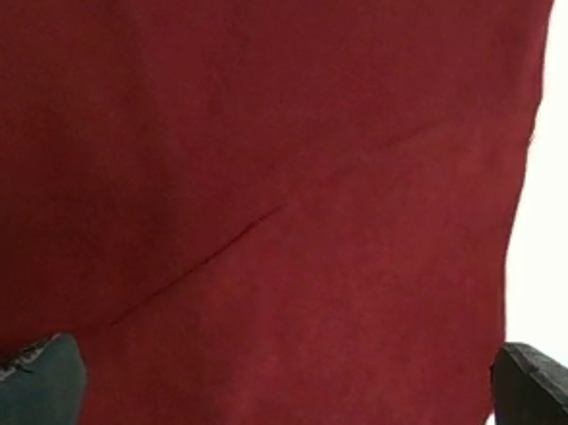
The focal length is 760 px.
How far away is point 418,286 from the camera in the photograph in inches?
9.48

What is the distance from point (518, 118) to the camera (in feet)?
0.86

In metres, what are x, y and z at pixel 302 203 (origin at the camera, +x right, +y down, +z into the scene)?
(0.005, -0.002, 0.201)

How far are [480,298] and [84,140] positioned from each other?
0.16m

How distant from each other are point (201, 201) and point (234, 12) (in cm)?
4.4

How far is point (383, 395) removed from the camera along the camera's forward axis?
0.788 ft

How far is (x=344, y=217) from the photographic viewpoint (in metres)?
0.21

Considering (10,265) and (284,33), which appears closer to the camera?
(10,265)

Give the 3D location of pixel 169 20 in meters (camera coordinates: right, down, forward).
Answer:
(-0.024, -0.041, 0.167)

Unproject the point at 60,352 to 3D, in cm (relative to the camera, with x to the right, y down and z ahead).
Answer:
(-4.2, 2.7, 14.3)

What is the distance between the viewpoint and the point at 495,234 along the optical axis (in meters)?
0.27

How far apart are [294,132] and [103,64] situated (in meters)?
0.06

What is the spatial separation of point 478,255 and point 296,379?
3.38 inches

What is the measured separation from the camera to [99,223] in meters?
0.16

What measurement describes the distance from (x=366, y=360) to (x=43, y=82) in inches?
5.07

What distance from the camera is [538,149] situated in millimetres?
284

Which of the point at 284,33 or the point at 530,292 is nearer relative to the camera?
the point at 284,33

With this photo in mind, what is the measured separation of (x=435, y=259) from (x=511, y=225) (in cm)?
4.6

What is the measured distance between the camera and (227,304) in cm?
19.0

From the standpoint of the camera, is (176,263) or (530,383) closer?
(530,383)

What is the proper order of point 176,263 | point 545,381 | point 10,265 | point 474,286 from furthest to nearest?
1. point 474,286
2. point 176,263
3. point 10,265
4. point 545,381

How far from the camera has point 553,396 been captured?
0.359ft

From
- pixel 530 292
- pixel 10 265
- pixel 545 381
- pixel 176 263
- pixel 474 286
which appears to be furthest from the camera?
pixel 530 292
